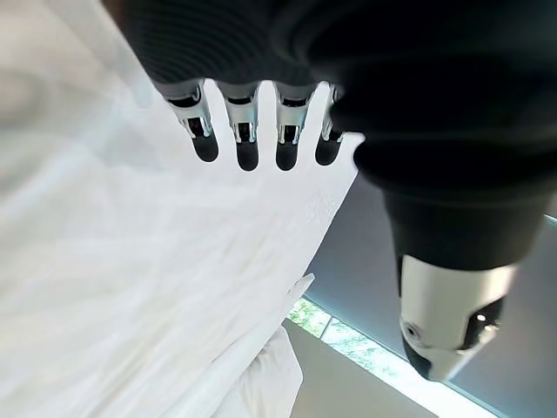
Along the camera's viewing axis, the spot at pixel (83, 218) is 0.158 m out.
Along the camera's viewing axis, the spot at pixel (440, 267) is 0.068 m out.
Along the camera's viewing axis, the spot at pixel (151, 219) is 0.206 m out.
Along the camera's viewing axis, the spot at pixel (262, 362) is 0.876 m out.
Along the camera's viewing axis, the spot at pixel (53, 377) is 0.192 m out.
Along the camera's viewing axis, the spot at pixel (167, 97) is 0.102 m out.
